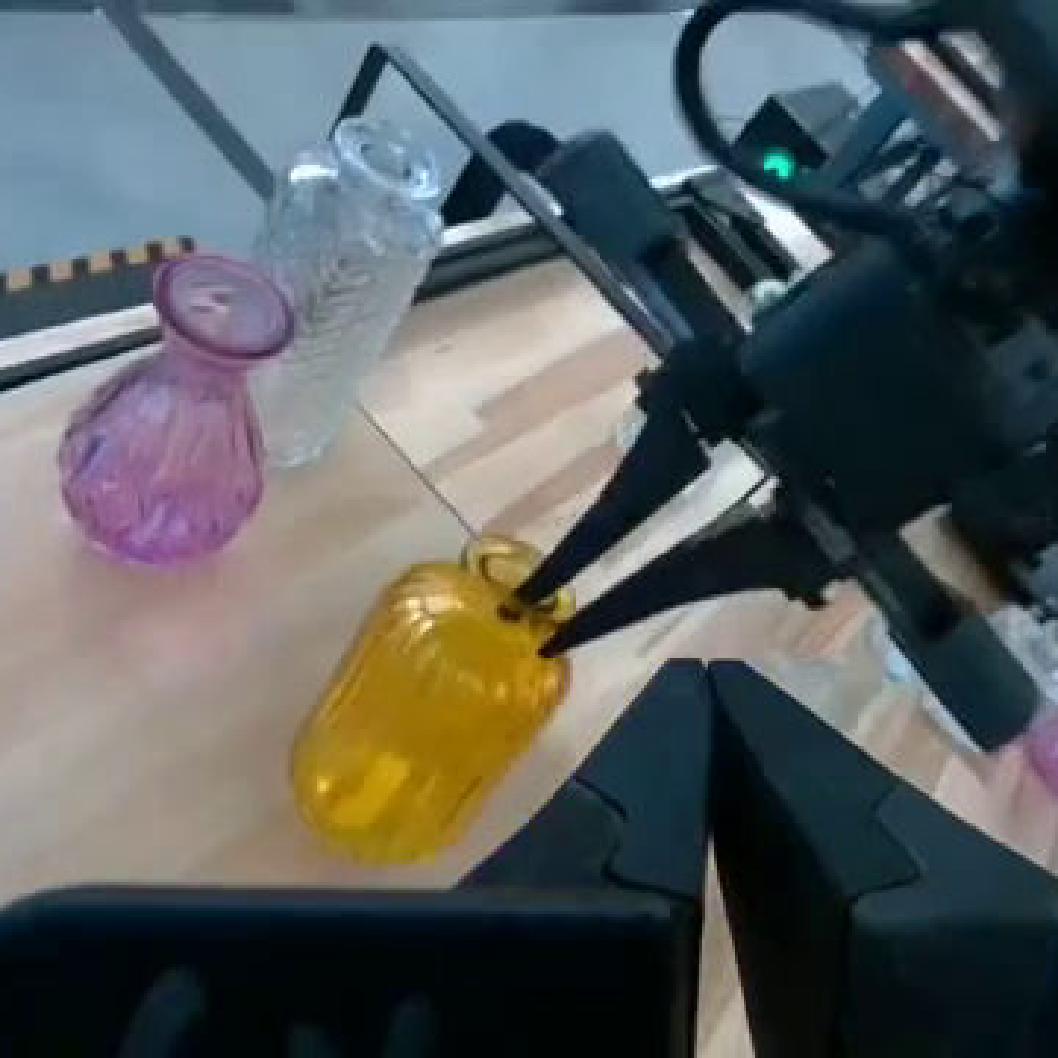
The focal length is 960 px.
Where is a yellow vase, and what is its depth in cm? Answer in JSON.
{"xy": [442, 695], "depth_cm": 25.1}
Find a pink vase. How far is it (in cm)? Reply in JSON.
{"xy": [163, 445], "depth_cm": 27.6}
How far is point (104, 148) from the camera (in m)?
1.606
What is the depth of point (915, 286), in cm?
21.5
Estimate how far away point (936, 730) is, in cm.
59.3
